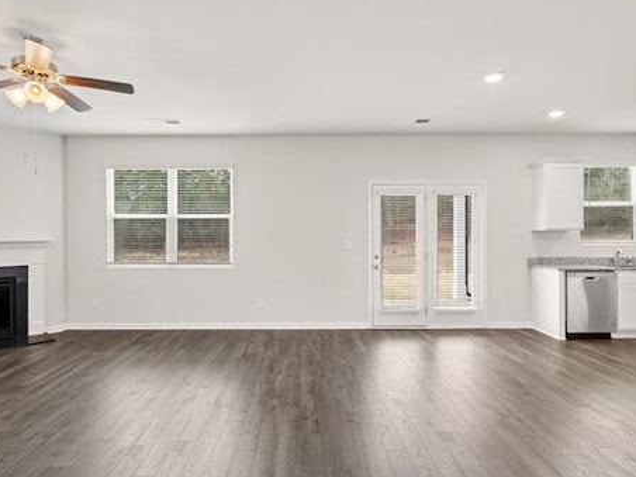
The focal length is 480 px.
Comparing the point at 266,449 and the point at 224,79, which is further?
the point at 224,79

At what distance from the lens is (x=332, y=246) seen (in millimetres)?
6582

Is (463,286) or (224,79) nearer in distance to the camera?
(224,79)

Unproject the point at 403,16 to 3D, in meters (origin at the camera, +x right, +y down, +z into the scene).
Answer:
(0.52, -1.36, 2.96)

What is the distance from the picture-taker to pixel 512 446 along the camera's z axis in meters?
2.91

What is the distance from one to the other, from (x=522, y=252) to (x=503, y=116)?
2052mm

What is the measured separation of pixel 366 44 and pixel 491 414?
275 centimetres

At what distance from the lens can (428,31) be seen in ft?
10.4

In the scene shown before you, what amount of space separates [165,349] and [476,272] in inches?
164

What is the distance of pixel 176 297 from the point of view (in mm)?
6539

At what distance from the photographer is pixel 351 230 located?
6.59 meters

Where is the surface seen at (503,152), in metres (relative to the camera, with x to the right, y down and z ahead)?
(2.52, -1.17, 6.64)

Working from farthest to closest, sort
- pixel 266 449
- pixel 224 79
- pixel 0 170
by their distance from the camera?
pixel 0 170 → pixel 224 79 → pixel 266 449

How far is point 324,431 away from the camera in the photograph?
123 inches

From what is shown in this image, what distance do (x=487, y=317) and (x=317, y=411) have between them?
12.8 ft

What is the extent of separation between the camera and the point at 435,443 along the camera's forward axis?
2945 millimetres

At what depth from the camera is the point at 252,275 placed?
258 inches

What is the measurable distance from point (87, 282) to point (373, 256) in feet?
12.8

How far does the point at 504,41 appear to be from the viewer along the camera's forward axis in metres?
3.35

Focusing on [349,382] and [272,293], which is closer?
[349,382]

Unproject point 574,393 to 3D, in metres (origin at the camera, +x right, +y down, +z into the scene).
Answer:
(2.06, 1.24, 3.92)

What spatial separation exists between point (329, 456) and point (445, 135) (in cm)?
494

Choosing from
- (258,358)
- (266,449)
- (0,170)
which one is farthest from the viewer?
(0,170)
